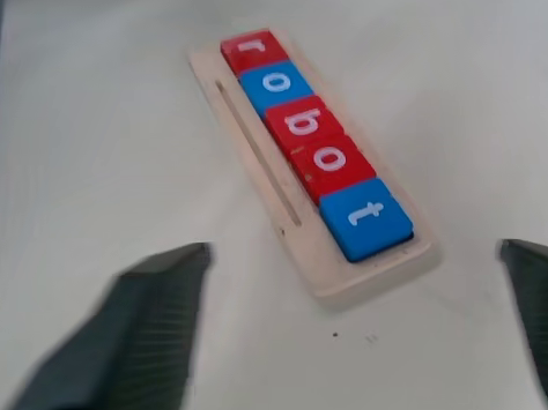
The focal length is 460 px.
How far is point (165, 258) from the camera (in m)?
0.089
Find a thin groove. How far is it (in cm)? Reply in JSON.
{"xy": [230, 104], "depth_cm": 23.8}
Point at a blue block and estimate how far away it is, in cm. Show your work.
Position in the image: (367, 222)
Edge pixels: (332, 233), (397, 203)
Size in pixels = √((397 - 332)² + (233 - 203)²) = 72 px
True size ≈ 3.1 cm
Depth = focal length × true size / size in pixels = 460 × 3.1 / 72 = 19.8 cm
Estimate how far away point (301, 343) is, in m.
0.171
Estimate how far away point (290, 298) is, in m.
0.182
